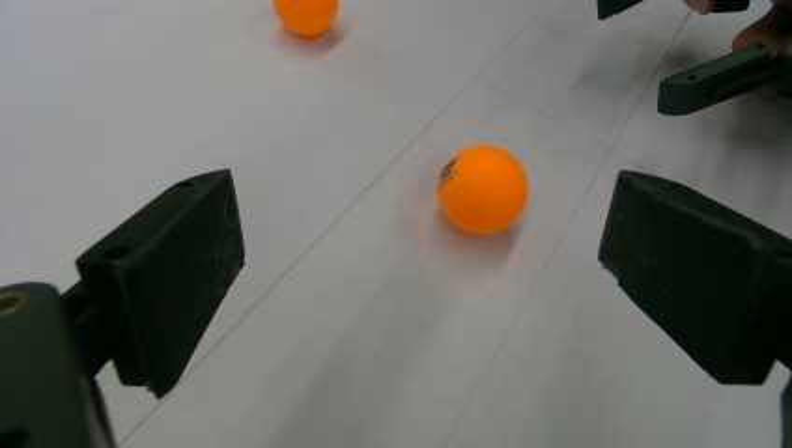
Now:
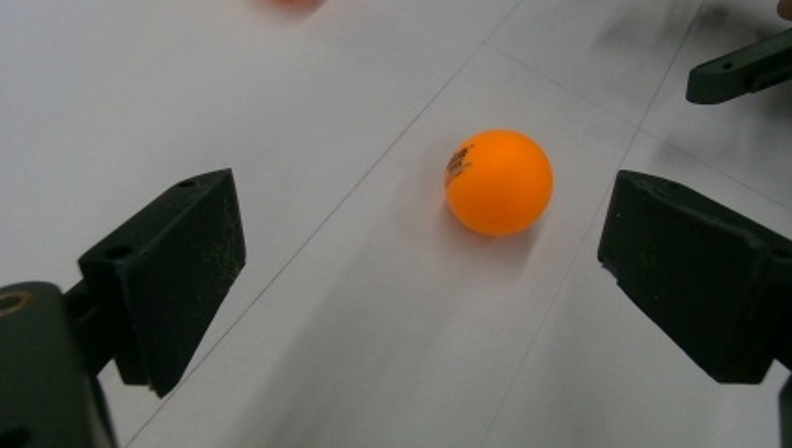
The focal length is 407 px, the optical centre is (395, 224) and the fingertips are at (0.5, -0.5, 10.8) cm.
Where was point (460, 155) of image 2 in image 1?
[450, 165]
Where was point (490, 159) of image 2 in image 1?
[475, 168]
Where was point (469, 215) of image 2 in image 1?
[459, 216]
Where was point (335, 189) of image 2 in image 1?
[343, 196]
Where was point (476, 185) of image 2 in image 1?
[464, 190]
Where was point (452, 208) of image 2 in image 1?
[444, 210]
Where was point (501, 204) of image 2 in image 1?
[484, 204]
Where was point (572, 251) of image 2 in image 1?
[549, 249]
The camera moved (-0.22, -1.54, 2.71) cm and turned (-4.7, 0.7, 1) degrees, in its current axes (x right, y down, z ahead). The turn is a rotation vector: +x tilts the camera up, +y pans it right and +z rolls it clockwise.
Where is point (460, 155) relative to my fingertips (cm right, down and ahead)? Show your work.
Same point in image 1: (450, 165)
Lens distortion: small
Corrected for the turn = (450, 165) rotated by (4.7, -0.7, -1) degrees = (444, 130)
Parallax in y = 130 - 155 = -25 px
Pixels from centre = 130 - 224 = -94 px
Depth = (focal length * move down - pixels from centre * move ahead) / parallax = (407 * (-1.54) - (-94) * 2.71) / (-25) = (-626.78 - (-254.74)) / (-25) = -372.04 / (-25) = 14.9 cm
Right of the camera = (x - centre x) * depth / focal length = (460 - 395) * 14.9 / 407 = 2.4 cm
Down from the camera = (y - centre y) * depth / focal length = (155 - 224) * 14.9 / 407 = -2.5 cm
Offset = (right, down, depth) - fingertips = (2.4, -2.5, 14.9) - (0.5, -0.5, 10.8) = (1.9, -2.0, 4.1) cm
Would closing now pinch that exact spot? no
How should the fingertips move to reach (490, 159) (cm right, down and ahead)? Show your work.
Same point in image 1: (475, 168)
Lens distortion: small
Corrected for the turn = (475, 168) rotated by (4.7, -0.7, -1) degrees = (470, 132)
Parallax in y = 132 - 159 = -27 px
Pixels from centre = 132 - 224 = -92 px
Depth = (focal length * move down - pixels from centre * move ahead) / parallax = (407 * (-1.54) - (-92) * 2.71) / (-27) = (-626.78 - (-249.32)) / (-27) = -377.46 / (-27) = 14.0 cm
Right of the camera = (x - centre x) * depth / focal length = (490 - 395) * 14.0 / 407 = 3.3 cm
Down from the camera = (y - centre y) * depth / focal length = (159 - 224) * 14.0 / 407 = -2.2 cm
Offset = (right, down, depth) - fingertips = (3.3, -2.2, 14.0) - (0.5, -0.5, 10.8) = (2.8, -1.7, 3.2) cm
Would closing now pinch that exact spot? no
